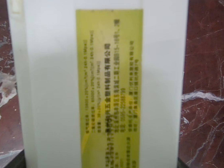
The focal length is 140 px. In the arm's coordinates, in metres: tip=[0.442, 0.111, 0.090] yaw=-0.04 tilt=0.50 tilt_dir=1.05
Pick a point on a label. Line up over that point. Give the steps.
Label: at (109, 93)
Where the gripper would land: (96, 153)
Offset right in the image ≈ -0.002 m
Offset up in the image ≈ 0.044 m
Image right, in the arm's axes = (cos(yaw), sin(yaw)) = (cos(-0.04), sin(-0.04)) = (0.999, -0.040)
Image up, in the arm's axes = (-sin(yaw), cos(yaw)) = (0.040, 0.999)
Move = offset right × image right + offset up × image up = -0.002 × (0.999, -0.040) + 0.044 × (0.040, 0.999) = (0.000, 0.044) m
Goal = tip + move = (0.442, 0.111) + (0.000, 0.044) = (0.442, 0.155) m
Length of the move = √(0.000² + 0.044²) = 0.044 m
Lined up before the move (within 0.02 m)? 0.044 ≥ 0.02, so no
